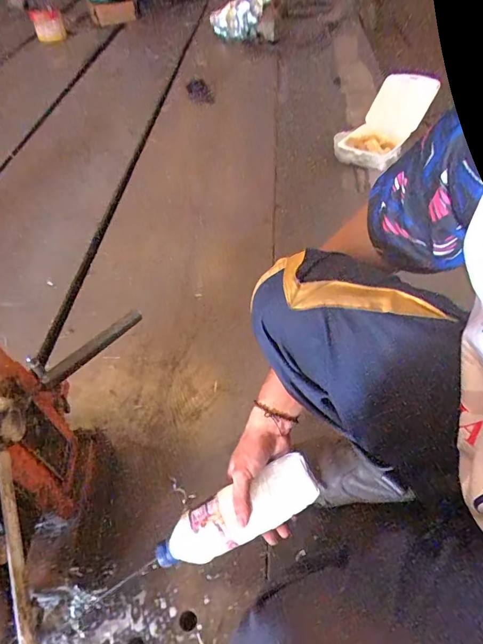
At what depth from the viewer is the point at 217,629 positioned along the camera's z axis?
0.59 metres

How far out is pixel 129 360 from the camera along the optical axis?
91.3 centimetres

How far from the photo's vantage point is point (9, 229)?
1.41 m

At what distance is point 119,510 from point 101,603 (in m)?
0.13

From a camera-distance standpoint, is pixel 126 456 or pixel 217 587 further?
pixel 126 456

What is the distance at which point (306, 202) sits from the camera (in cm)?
128.1

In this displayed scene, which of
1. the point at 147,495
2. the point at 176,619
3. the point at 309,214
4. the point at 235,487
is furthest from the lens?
the point at 309,214

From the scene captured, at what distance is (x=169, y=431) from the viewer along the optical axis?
0.80 metres

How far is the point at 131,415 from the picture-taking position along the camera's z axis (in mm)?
832

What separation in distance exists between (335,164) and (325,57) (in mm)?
804

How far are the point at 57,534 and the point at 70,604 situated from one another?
10.9 cm

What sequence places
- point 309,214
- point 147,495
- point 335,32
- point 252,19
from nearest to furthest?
point 147,495 → point 309,214 → point 335,32 → point 252,19

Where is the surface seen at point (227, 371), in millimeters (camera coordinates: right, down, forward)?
(-28, 104, 876)

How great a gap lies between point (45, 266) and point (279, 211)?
948mm

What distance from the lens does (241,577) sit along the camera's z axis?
632 millimetres

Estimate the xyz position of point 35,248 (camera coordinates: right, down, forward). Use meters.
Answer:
(-0.740, -0.265, 1.513)

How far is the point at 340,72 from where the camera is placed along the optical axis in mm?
1887

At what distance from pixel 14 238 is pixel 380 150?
4.078 feet

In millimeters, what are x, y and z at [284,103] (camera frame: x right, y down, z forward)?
(184, -922, 1780)

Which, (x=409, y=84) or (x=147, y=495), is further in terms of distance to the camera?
(x=409, y=84)

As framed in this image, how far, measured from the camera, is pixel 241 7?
2.02 m

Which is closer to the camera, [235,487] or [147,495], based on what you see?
[235,487]

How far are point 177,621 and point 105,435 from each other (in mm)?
327
